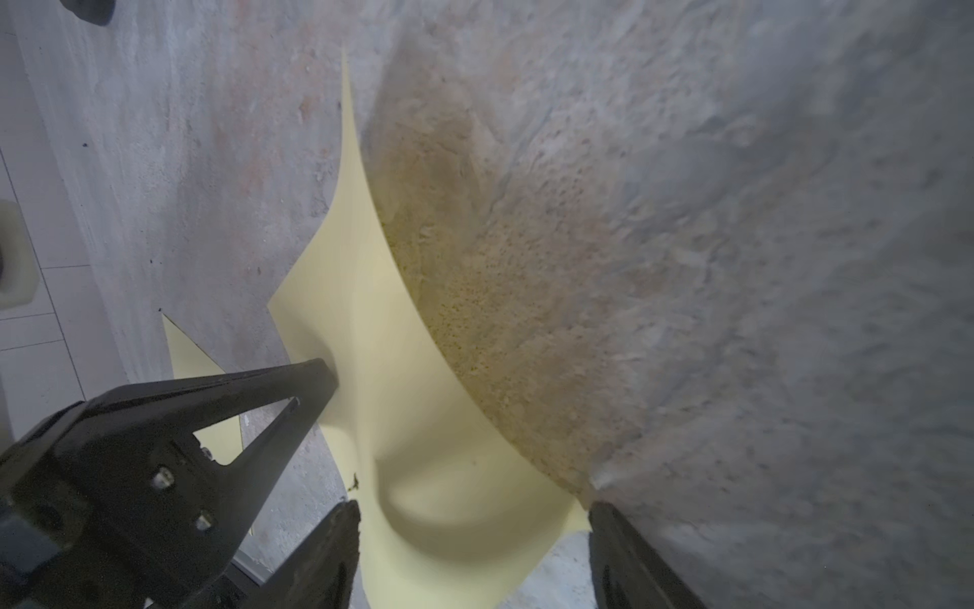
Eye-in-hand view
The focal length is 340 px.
Relative to the jaws, the side-to-side position of the yellow paper located at (x=190, y=364) is 24.6 centimetres left.
The yellow paper located at (x=190, y=364) sits 29.6 centimetres from the camera.
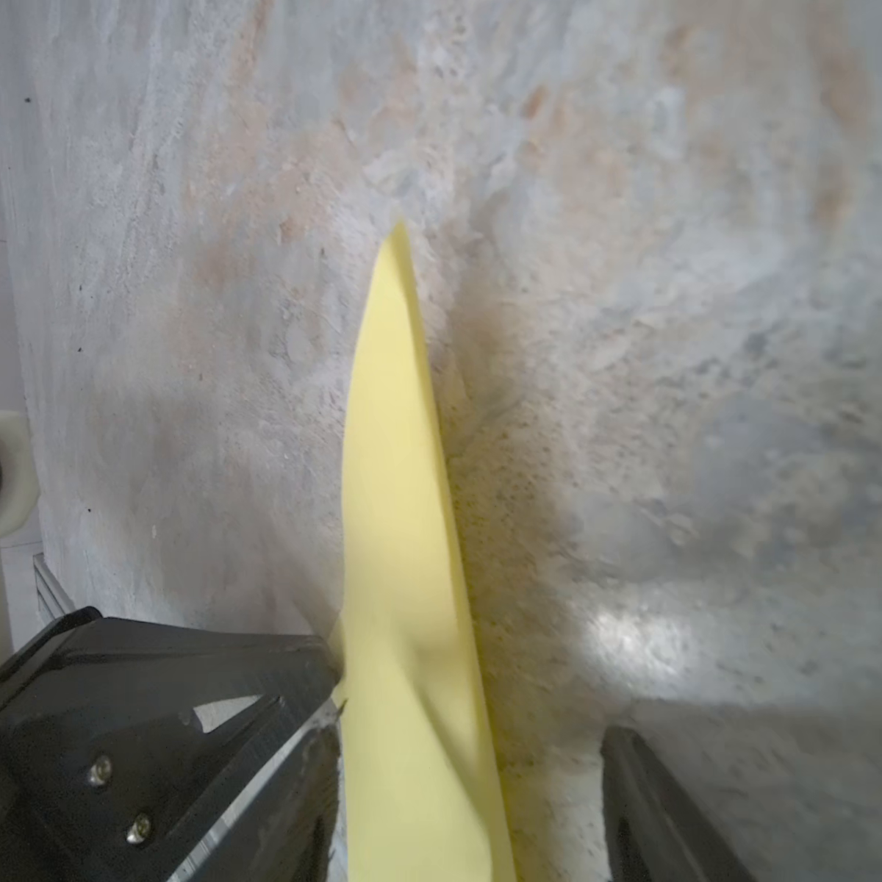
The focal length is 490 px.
Relative to the jaws, the side-to-side position of the yellow paper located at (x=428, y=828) is 1.1 centimetres left.
The yellow paper sits 13.3 centimetres from the camera.
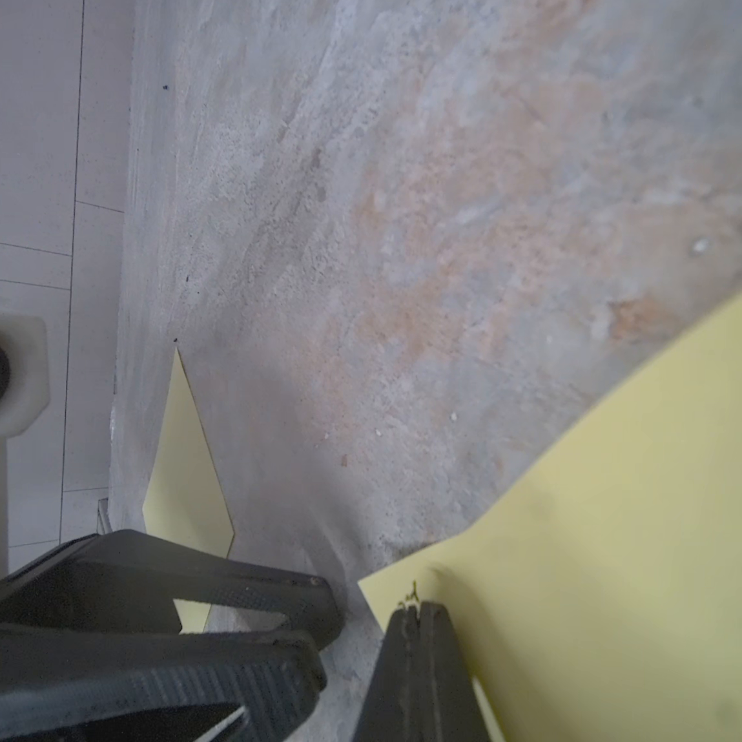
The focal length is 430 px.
Relative to the jaws, the side-to-side position of the broad yellow sheet located at (x=184, y=501) is 14.0 centimetres left.
The broad yellow sheet located at (x=184, y=501) sits 25.8 centimetres from the camera.
